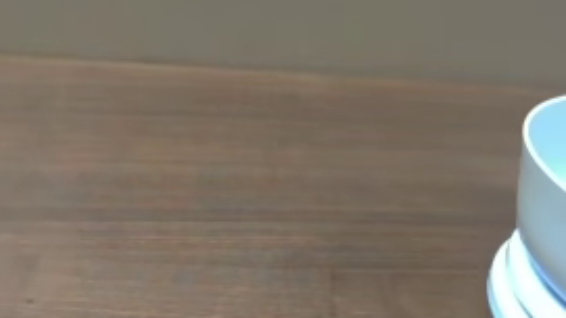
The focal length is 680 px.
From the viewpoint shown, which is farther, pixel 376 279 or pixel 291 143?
pixel 291 143

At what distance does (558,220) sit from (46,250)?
258mm

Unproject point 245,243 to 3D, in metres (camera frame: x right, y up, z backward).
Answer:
(-0.023, -0.049, -0.398)

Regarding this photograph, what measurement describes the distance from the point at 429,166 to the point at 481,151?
0.06 meters

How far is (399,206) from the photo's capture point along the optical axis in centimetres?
45.5

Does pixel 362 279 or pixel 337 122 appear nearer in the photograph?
pixel 362 279

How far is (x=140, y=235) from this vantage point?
0.39m

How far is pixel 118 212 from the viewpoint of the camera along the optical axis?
16.07 inches

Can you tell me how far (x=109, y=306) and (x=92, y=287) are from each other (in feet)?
0.06

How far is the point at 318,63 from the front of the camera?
633mm

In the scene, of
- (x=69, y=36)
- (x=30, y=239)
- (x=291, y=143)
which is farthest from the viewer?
(x=69, y=36)

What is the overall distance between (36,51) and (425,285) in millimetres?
405

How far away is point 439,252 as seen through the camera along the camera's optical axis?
0.41 metres

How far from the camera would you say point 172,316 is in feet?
1.11

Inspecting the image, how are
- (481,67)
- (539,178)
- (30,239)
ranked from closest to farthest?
(539,178) < (30,239) < (481,67)

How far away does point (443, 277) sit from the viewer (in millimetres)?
395

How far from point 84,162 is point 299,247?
0.530ft

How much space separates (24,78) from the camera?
1.809ft

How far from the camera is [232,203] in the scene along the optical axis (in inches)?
16.95

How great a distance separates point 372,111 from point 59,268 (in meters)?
0.30

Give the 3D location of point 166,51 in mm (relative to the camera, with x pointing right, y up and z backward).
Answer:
(-107, 98, -611)

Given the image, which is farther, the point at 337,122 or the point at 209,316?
the point at 337,122

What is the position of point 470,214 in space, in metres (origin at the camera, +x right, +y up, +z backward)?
(0.121, -0.036, -0.456)
